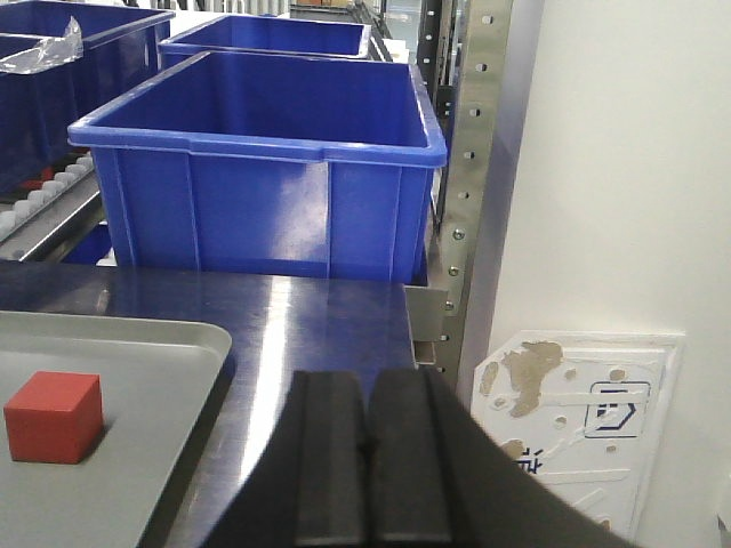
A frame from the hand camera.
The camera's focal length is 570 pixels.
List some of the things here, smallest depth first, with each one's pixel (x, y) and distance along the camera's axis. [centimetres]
red cube: [55, 417]; 29.7 cm
gray tray: [158, 377]; 39.3 cm
blue plastic bin: [218, 161]; 53.1 cm
perforated metal post: [497, 51]; 64.5 cm
clear plastic bag: [50, 53]; 70.6 cm
blue plastic bin: [37, 111]; 77.7 cm
white panel: [583, 414]; 87.8 cm
blue plastic bin: [120, 43]; 96.5 cm
blue plastic bin: [239, 33]; 112.8 cm

